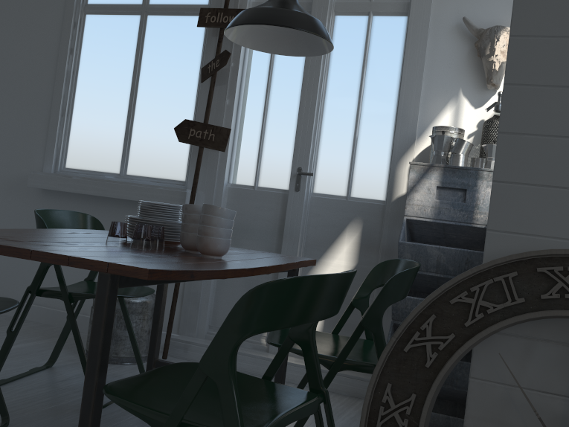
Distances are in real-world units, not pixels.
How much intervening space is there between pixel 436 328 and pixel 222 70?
348cm

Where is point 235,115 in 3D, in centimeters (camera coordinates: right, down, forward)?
(-37, -74, 499)

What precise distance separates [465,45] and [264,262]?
242 cm

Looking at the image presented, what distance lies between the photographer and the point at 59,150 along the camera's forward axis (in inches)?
219

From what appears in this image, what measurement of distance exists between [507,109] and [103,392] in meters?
1.49

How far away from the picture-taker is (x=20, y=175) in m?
5.67

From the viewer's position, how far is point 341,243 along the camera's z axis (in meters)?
4.63

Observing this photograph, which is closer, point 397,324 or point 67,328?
point 397,324

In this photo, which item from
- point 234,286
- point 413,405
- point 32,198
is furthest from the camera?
point 32,198

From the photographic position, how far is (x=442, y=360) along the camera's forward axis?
6.23 ft

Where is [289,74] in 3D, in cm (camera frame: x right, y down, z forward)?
(4, -103, 486)

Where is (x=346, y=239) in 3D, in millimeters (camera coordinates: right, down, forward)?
(433, 180, 4617)

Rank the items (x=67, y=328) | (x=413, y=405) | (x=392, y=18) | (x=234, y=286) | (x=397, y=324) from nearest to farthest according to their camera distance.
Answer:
(x=413, y=405)
(x=397, y=324)
(x=67, y=328)
(x=392, y=18)
(x=234, y=286)

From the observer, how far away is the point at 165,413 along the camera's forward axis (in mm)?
1747

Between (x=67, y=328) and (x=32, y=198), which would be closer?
(x=67, y=328)

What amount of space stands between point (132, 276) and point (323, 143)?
117 inches

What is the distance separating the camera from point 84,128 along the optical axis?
552 cm

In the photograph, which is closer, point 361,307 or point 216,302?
point 361,307

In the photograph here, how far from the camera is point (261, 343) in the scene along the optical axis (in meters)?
4.81

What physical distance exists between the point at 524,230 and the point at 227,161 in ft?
10.7

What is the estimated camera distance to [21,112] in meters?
5.71

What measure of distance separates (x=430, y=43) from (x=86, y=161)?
115 inches

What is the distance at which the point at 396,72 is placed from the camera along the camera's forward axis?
14.9 feet
